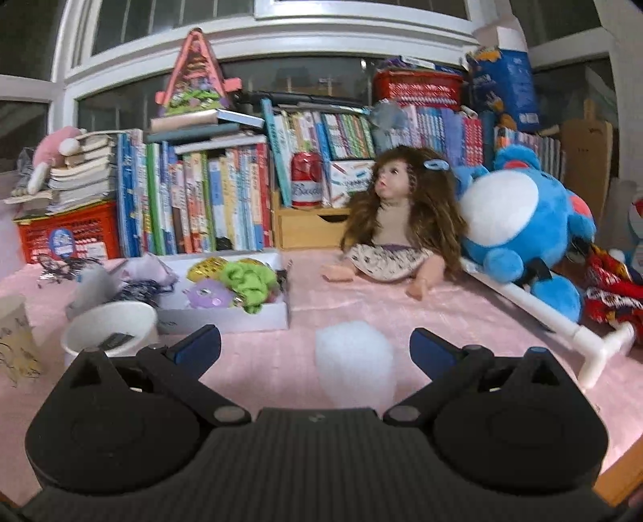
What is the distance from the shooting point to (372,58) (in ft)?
2.323

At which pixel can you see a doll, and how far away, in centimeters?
[396, 224], 46.4 centimeters

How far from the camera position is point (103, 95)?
70.0cm

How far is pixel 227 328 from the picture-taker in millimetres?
322

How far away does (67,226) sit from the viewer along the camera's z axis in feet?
1.773

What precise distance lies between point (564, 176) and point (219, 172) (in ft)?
2.752

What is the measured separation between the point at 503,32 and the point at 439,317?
67.5 cm

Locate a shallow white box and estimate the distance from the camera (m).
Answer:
[225, 322], 0.319 m

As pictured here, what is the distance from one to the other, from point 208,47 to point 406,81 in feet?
1.591

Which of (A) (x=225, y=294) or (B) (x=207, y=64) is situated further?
(B) (x=207, y=64)

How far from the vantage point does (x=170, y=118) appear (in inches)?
22.39

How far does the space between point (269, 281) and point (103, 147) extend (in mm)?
559

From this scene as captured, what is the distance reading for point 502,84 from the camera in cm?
51.8

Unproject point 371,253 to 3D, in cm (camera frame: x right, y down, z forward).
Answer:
(8.5, -0.4, 48.2)

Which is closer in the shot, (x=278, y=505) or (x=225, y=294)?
(x=278, y=505)

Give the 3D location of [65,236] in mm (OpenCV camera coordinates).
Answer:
(-630, -49, 547)

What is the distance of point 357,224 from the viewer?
0.495 m

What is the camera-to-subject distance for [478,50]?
0.542m

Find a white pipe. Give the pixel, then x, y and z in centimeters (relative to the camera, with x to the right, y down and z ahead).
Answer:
(542, 313), at (25.2, 6.5, 26.4)

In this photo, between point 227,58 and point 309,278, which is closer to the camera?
point 309,278

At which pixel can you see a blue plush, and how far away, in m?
(522, 229), 0.311 m
